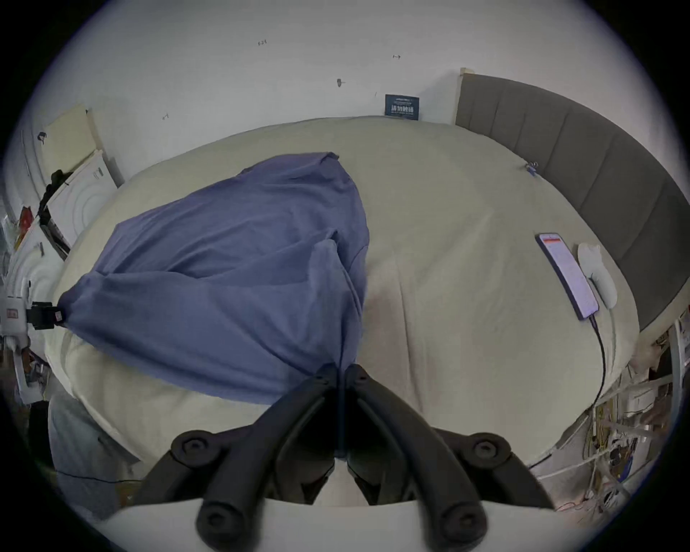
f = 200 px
distance camera pixel (476, 253)
(in centimeters) Answer in JSON.
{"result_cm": 21.3}

Estimate how far from the lens pixel (196, 391) is. (in centimeters) Answer in JSON.
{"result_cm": 13.4}

Compute the norm of the vector from pixel (448, 118) to pixel (488, 371). (in centimeters) Answer in JSON.
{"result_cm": 118.7}

Estimate the true distance between pixel (476, 253) and pixel (198, 337). (in centimeters) Answer in JSON.
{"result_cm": 31.1}

Which of pixel (488, 371) and pixel (275, 143) is the camera farther from? Answer in JSON.
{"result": "pixel (275, 143)"}

